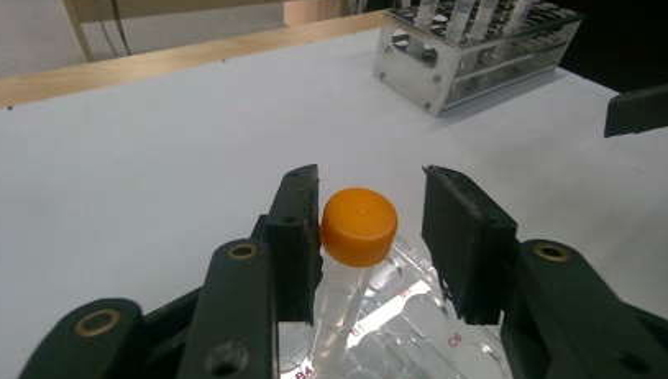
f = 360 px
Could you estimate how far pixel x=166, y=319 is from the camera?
6.7 cm
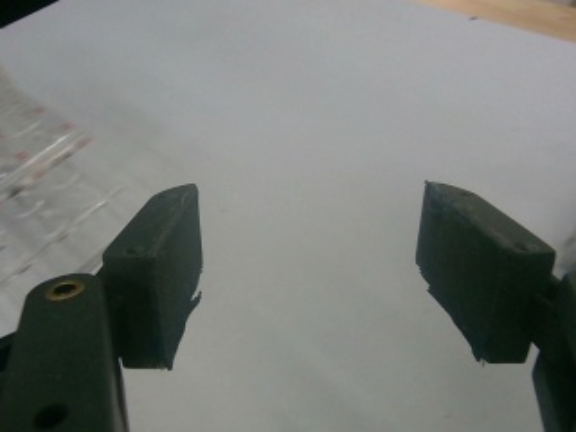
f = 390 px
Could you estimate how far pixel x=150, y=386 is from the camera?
18.1 cm
